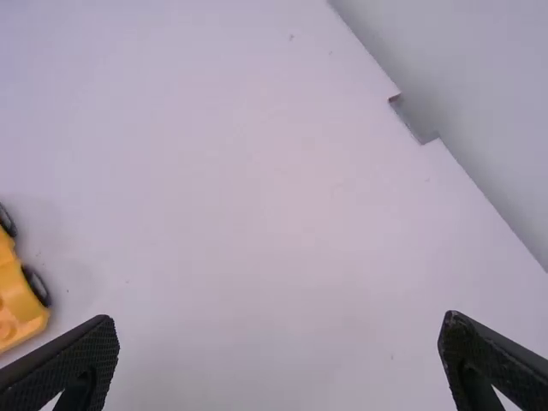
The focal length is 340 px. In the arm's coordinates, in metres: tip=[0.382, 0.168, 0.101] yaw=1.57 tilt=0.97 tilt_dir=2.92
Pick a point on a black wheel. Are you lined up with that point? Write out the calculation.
Black wheel: pixel (35, 282)
Spot straight below the gripper: (212, 361)
Gap right in the picture ≈ -0.105 m
Gap up in the picture ≈ 0.038 m
Picture right, in the arm's axes = (cos(yaw), sin(yaw)) = (cos(1.57), sin(1.57)) = (0.001, 1.000)
Picture up, in the arm's axes = (-sin(yaw), cos(yaw)) = (-1.000, 0.001)
Move = gap right · picture right + gap up · picture up = -0.105 · (0.001, 1.000) + 0.038 · (-1.000, 0.001) = (-0.038, -0.105) m
Goal = tip + move = (0.382, 0.168) + (-0.038, -0.105) = (0.344, 0.063) m
Length of the move = √((-0.038)² + (-0.105)²) = 0.112 m
Lined up (within 0.02 m)? 0.112 ≥ 0.02, so no
